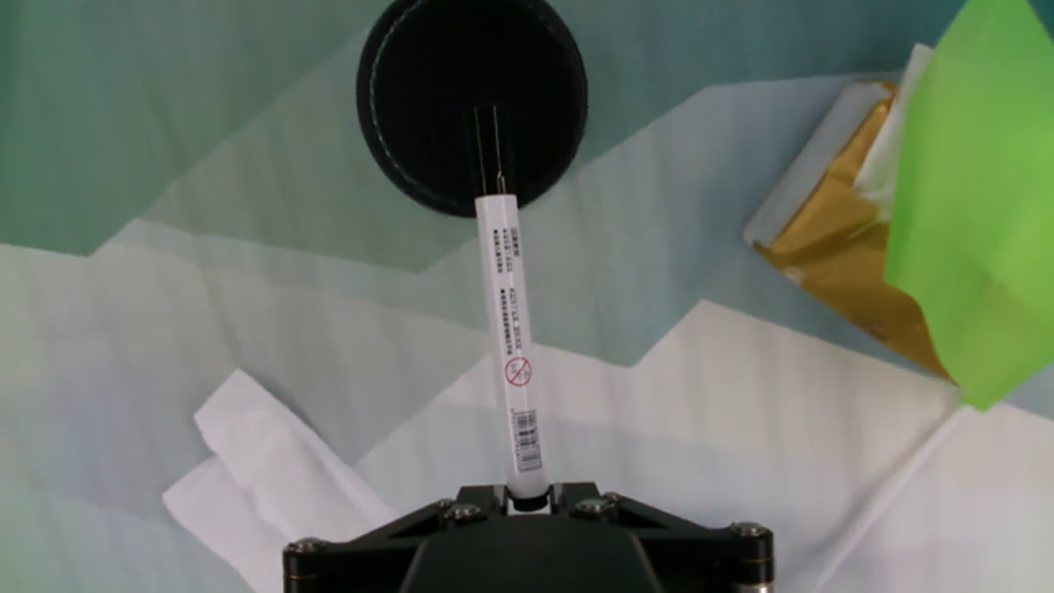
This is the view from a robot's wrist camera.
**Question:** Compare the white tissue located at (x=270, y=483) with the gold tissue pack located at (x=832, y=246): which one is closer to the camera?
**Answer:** the gold tissue pack

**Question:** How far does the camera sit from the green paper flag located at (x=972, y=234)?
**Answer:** 31.5 centimetres

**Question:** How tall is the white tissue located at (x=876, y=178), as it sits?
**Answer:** 6.0 centimetres

